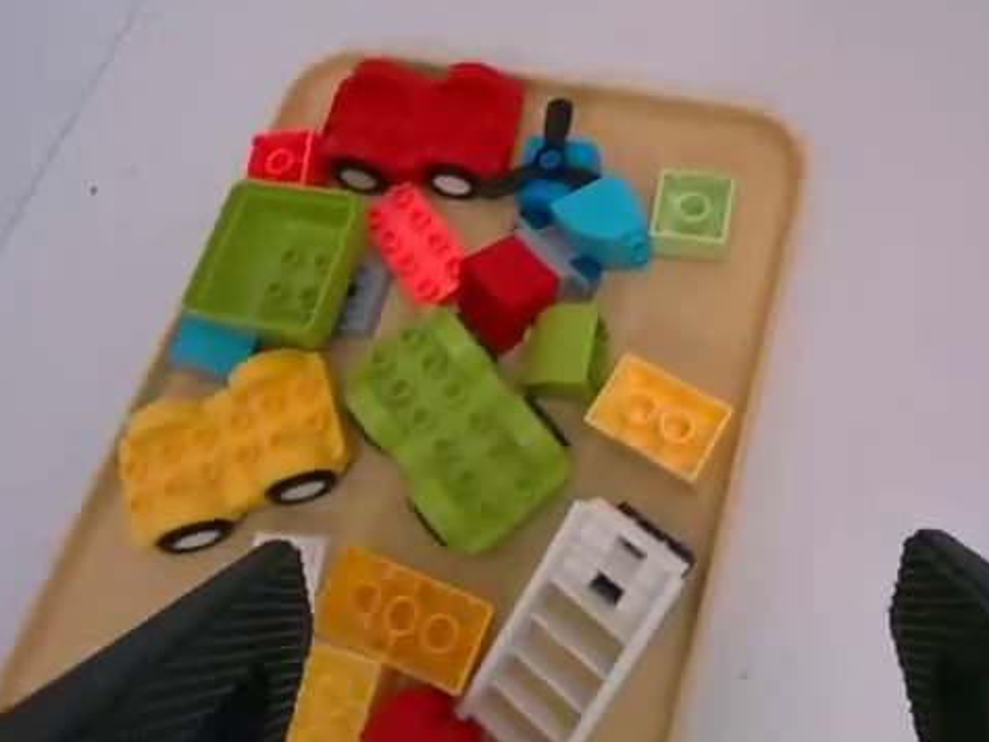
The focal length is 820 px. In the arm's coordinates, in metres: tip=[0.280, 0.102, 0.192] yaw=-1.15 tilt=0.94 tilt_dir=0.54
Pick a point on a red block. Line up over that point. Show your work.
Red block: at (509, 284)
Where the gripper would land: (709, 666)
Error right in the picture ≈ -0.071 m
Error up in the picture ≈ 0.145 m
Picture right, in the arm's axes = (cos(yaw), sin(yaw)) = (cos(-1.15), sin(-1.15)) = (0.408, -0.913)
Picture up, in the arm's axes = (-sin(yaw), cos(yaw)) = (0.913, 0.408)
Move = error right × picture right + error up × picture up = -0.071 × (0.408, -0.913) + 0.145 × (0.913, 0.408) = (0.103, 0.124) m
Target = tip + move = (0.280, 0.102) + (0.103, 0.124) = (0.383, 0.226) m
Distance to move = √(0.103² + 0.124²) = 0.161 m
Lined up before the move (within 0.02 m)? 0.161 ≥ 0.02, so no
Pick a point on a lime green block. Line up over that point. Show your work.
Lime green block: at (694, 201)
Where the gripper would land: (709, 666)
Error right in the picture ≈ 0.007 m
Error up in the picture ≈ 0.181 m
Picture right, in the arm's axes = (cos(yaw), sin(yaw)) = (cos(-1.15), sin(-1.15)) = (0.408, -0.913)
Picture up, in the arm's axes = (-sin(yaw), cos(yaw)) = (0.913, 0.408)
Move = error right × picture right + error up × picture up = 0.007 × (0.408, -0.913) + 0.181 × (0.913, 0.408) = (0.168, 0.067) m
Target = tip + move = (0.280, 0.102) + (0.168, 0.067) = (0.448, 0.169) m
Distance to move = √(0.168² + 0.067²) = 0.181 m
Lined up before the move (within 0.02 m)? 0.181 ≥ 0.02, so no
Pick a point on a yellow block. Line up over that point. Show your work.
Yellow block: at (644, 409)
Where the gripper would land: (709, 666)
Error right in the picture ≈ -0.018 m
Error up in the picture ≈ 0.090 m
Picture right, in the arm's axes = (cos(yaw), sin(yaw)) = (cos(-1.15), sin(-1.15)) = (0.408, -0.913)
Picture up, in the arm's axes = (-sin(yaw), cos(yaw)) = (0.913, 0.408)
Move = error right × picture right + error up × picture up = -0.018 × (0.408, -0.913) + 0.090 × (0.913, 0.408) = (0.075, 0.053) m
Target = tip + move = (0.280, 0.102) + (0.075, 0.053) = (0.355, 0.155) m
Distance to move = √(0.075² + 0.053²) = 0.092 m
Lined up before the move (within 0.02 m)? 0.092 ≥ 0.02, so no
